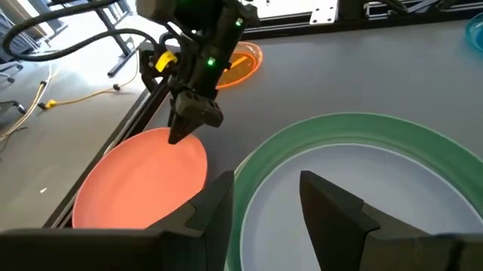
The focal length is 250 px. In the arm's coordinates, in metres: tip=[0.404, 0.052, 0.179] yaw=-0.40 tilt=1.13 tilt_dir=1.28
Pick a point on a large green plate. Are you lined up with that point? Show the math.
Large green plate: at (381, 131)
Where the gripper would land if it went straight down: below the image
Error right in the image ≈ 0.122 m
Error up in the image ≈ 0.141 m
Image right, in the arm's axes = (cos(yaw), sin(yaw)) = (cos(-0.40), sin(-0.40)) = (0.921, -0.389)
Image up, in the arm's axes = (-sin(yaw), cos(yaw)) = (0.389, 0.921)
Move = error right × image right + error up × image up = 0.122 × (0.921, -0.389) + 0.141 × (0.389, 0.921) = (0.167, 0.082) m
Target = tip + move = (0.404, 0.052) + (0.167, 0.082) = (0.571, 0.134) m
Length of the move = √(0.167² + 0.082²) = 0.186 m
Lined up (within 0.02 m)? 0.186 ≥ 0.02, so no
